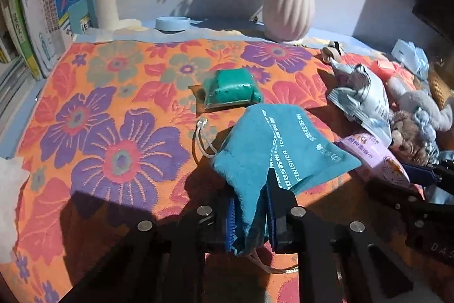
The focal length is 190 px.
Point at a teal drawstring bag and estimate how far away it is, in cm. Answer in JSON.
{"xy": [300, 167], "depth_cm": 13.8}
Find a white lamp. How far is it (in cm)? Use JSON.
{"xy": [106, 6], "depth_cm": 25.2}
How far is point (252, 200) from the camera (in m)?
0.10
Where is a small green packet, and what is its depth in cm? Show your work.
Position in the image: (228, 87)
Edges: (204, 90), (257, 85)
Apparent size = √((257 − 204)² + (90 − 85)²) = 53 px
True size ≈ 5.0 cm
Distance = focal length × true size ÷ apparent size = 190 × 5.0 ÷ 53 = 17.9 cm
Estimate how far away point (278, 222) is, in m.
0.07
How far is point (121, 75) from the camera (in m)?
0.20
